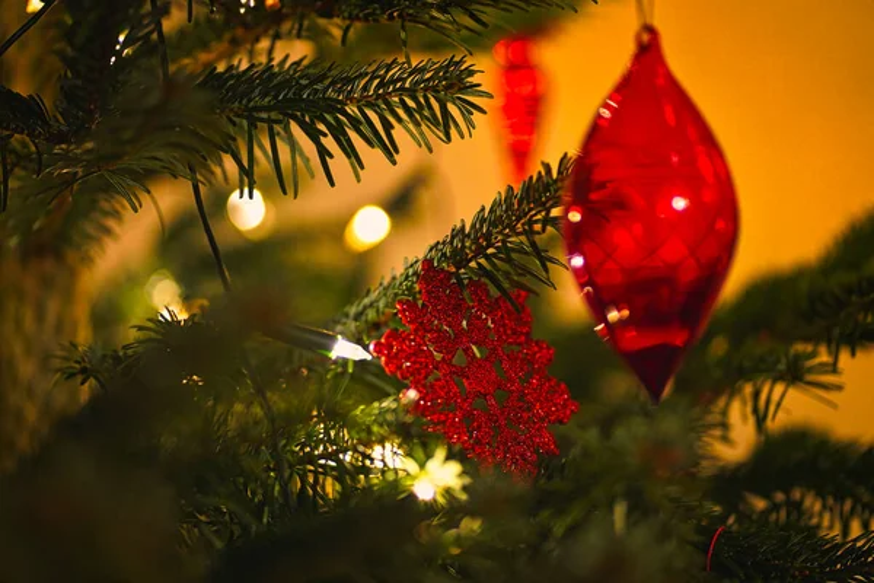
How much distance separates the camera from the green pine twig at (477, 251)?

49.9 centimeters

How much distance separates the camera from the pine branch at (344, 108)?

46.4 centimeters

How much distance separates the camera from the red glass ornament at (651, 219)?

51.6 centimeters

